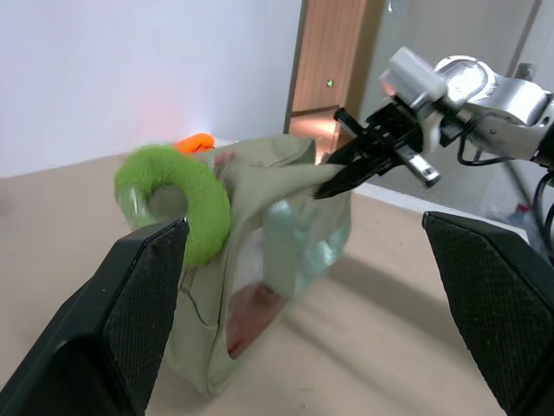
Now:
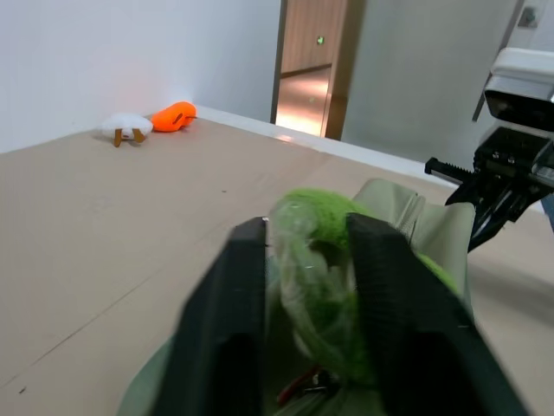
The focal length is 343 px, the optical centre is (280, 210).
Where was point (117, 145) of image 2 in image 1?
hidden
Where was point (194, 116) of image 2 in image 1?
[212, 146]
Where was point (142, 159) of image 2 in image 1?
hidden
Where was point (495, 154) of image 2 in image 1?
moved
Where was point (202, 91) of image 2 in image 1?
[219, 125]
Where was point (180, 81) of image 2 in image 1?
[200, 115]
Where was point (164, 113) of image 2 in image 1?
[185, 142]
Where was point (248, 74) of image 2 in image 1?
[261, 112]
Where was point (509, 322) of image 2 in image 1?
hidden
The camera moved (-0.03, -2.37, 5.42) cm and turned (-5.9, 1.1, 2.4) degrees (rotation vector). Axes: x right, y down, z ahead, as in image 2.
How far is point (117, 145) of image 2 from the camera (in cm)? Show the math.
Same point in image 1: hidden, so can't triangulate
Estimated depth ≈ 58.9 cm
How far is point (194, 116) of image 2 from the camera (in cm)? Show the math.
Same point in image 1: (212, 146)
Lens distortion: small
Without the rotation = (212, 146) rotated by (5.9, -1.1, -2.4) degrees = (200, 111)
Shift in x = 200 - 194 = 6 px, too small to triangulate
Estimated depth ≈ 70.7 cm
